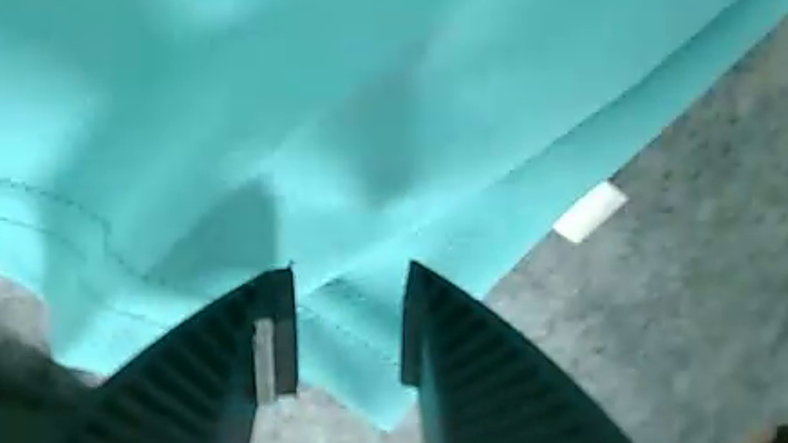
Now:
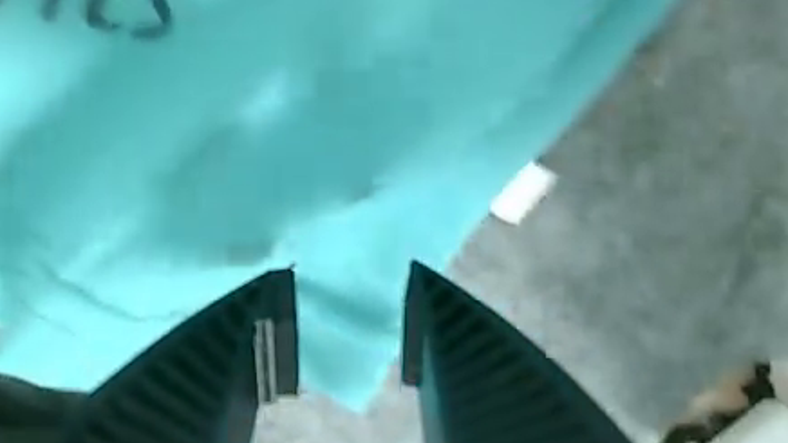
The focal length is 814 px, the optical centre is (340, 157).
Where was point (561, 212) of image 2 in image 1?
[617, 237]
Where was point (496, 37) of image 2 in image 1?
[590, 33]
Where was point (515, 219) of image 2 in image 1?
[577, 240]
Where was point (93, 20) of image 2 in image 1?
out of view
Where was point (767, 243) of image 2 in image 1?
out of view
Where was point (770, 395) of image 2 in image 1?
out of view
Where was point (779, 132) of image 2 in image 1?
out of view
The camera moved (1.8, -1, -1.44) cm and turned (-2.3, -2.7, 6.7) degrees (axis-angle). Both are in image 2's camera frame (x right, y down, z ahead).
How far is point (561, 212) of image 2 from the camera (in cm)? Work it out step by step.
Same point in image 1: (617, 237)
Lens distortion: small
With the camera's turn undone = (617, 237) rotated by (2.3, 2.7, -6.7) degrees = (665, 170)
Parallax in x = 665 − 561 = 104 px
Pixels from centre = 665 − 340 = 325 px
Depth = (focal length × move right − pixels from centre × move ahead) / parallax = (814 × 1.8 − 325 × (-1.44)) / 104 = (1465.2 − (-468)) / 104 = 1933.2 / 104 = 18.6 cm
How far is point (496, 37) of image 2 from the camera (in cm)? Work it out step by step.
Same point in image 1: (590, 33)
Lens distortion: small
With the camera's turn undone = (590, 33) rotated by (2.3, 2.7, -6.7) degrees = (616, -34)
Parallax in x = 616 − 496 = 120 px
Pixels from centre = 616 − 340 = 276 px
Depth = (focal length × move right − pixels from centre × move ahead) / parallax = (814 × 1.8 − 276 × (-1.44)) / 120 = (1465.2 − (-397.44)) / 120 = 1862.64 / 120 = 15.5 cm
